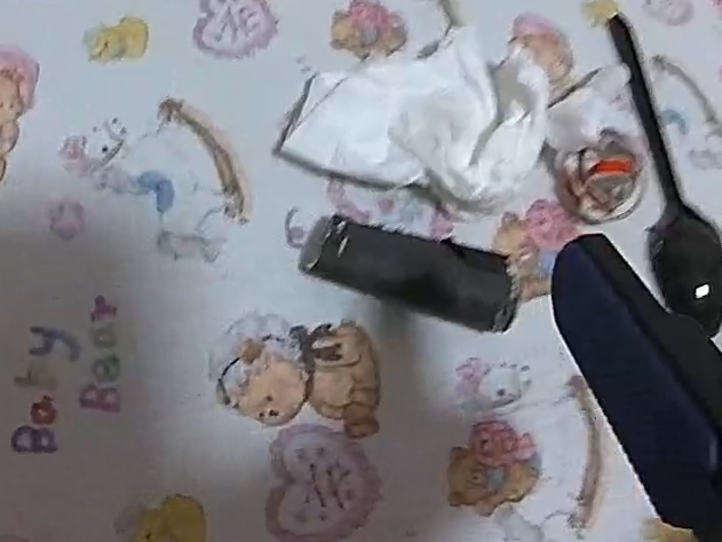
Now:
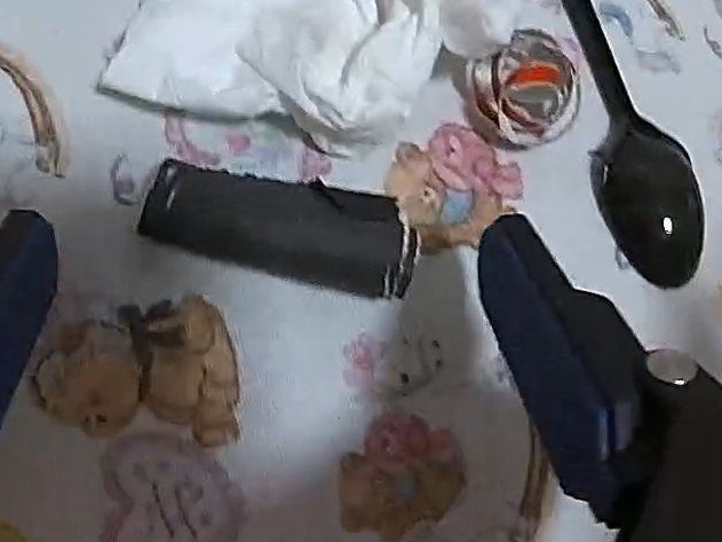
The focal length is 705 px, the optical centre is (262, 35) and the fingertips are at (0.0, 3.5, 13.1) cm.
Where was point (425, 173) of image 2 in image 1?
[522, 238]
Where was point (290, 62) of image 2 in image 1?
[433, 145]
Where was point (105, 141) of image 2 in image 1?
[281, 196]
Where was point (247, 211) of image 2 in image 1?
[394, 259]
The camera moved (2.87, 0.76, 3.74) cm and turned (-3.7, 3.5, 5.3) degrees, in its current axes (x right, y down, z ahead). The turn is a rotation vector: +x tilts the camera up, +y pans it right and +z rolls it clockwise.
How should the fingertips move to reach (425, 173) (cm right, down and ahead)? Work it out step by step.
Match in image 1: (522, 238)
Lens distortion: too large to triangulate
Depth by eye ≈ 14.2 cm
Right of the camera ≈ 3.4 cm
Down from the camera ≈ 2.9 cm
From the fingertips = (right, down, depth) − fingertips = (3.4, 2.9, 14.2) − (0.0, 3.5, 13.1) = (3.4, -0.6, 1.1) cm
Between the fingers? maybe
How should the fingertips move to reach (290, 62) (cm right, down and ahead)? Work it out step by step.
Match in image 1: (433, 145)
Lens distortion: small
With the camera's turn undone = (433, 145) rotated by (3.7, -3.5, -5.3) degrees = (394, 84)
Parallax in x = 394 − 290 = 104 px
Pixels from centre = 394 − 262 = 132 px
Depth = (focal length × move right − pixels from centre × move ahead) ÷ parallax = (705 × 2.87 − 132 × 3.74) ÷ 104 = (2023.35 − 493.68) ÷ 104 = 1529.67 ÷ 104 = 14.7 cm
Right of the camera = (x − centre x) × depth ÷ focal length = (290 − 262) × 14.7 ÷ 705 = 0.6 cm
Down from the camera = (y − centre y) × depth ÷ focal length = (62 − 35) × 14.7 ÷ 705 = 0.6 cm
From the fingertips = (right, down, depth) − fingertips = (0.6, 0.6, 14.7) − (0.0, 3.5, 13.1) = (0.6, -2.9, 1.6) cm
Between the fingers? no
